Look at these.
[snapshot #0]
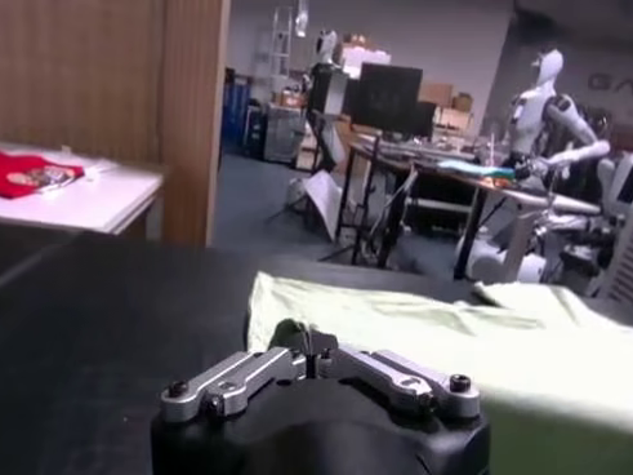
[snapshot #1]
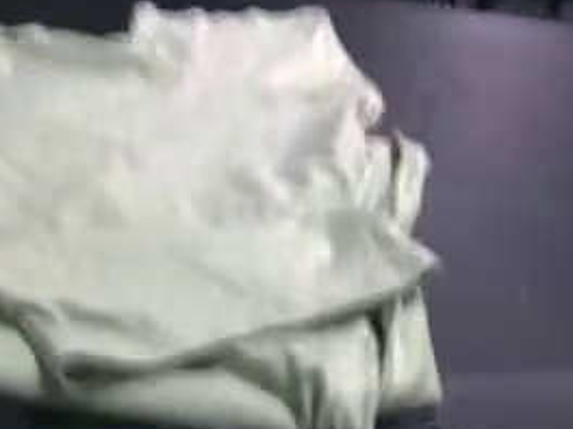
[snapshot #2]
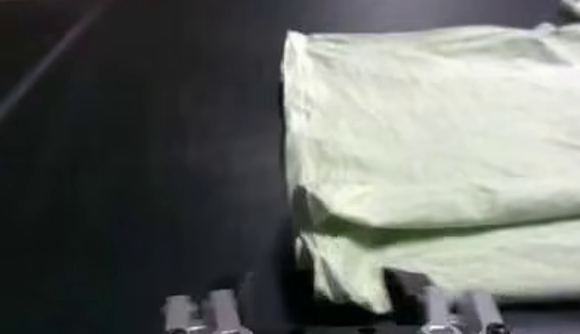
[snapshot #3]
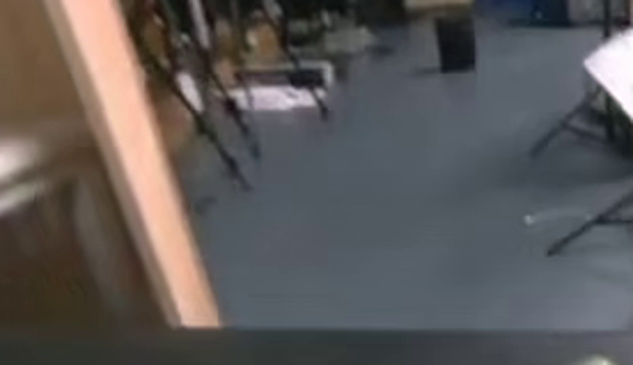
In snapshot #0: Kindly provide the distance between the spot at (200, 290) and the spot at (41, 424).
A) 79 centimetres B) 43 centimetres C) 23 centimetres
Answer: C
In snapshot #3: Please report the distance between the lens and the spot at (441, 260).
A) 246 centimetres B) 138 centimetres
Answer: A
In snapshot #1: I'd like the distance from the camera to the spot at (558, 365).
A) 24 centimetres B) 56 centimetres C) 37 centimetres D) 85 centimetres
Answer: C
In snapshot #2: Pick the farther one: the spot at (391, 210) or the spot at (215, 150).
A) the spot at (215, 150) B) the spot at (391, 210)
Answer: A
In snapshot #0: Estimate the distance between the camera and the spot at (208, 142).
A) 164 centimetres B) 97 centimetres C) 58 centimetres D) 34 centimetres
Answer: B
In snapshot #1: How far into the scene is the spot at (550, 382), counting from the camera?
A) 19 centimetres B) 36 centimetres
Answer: B
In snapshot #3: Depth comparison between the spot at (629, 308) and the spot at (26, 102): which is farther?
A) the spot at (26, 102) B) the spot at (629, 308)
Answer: B
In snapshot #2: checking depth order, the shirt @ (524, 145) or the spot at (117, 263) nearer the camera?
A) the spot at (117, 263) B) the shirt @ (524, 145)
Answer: A
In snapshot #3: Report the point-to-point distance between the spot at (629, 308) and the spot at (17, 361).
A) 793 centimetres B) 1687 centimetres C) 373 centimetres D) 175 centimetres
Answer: D
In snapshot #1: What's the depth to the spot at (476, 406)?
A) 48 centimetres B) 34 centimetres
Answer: B
